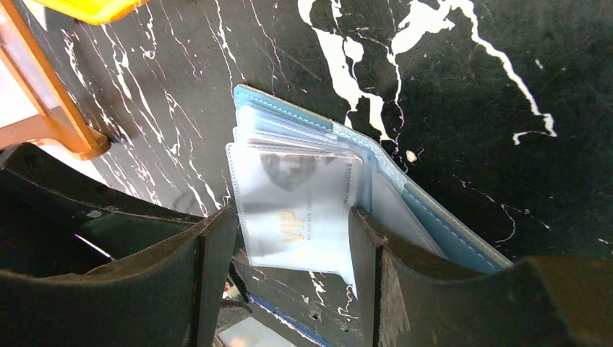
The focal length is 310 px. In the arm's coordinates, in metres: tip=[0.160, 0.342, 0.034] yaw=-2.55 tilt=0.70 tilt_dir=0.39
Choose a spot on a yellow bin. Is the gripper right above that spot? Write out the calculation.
Yellow bin: at (95, 14)
Spot straight below the gripper: (292, 211)
Offset right in the picture ≈ -0.099 m
Offset up in the picture ≈ 0.074 m
Picture right, in the arm's axes = (cos(yaw), sin(yaw)) = (cos(-2.55), sin(-2.55)) = (-0.830, -0.558)
Picture up, in the arm's axes = (-sin(yaw), cos(yaw)) = (0.558, -0.830)
Move = offset right × picture right + offset up × picture up = -0.099 × (-0.830, -0.558) + 0.074 × (0.558, -0.830) = (0.123, -0.006) m
New position = tip + move = (0.160, 0.342) + (0.123, -0.006) = (0.283, 0.336) m
Length of the move = √(0.123² + (-0.006)²) = 0.123 m
Lined up (within 0.02 m)? 0.123 ≥ 0.02, so no
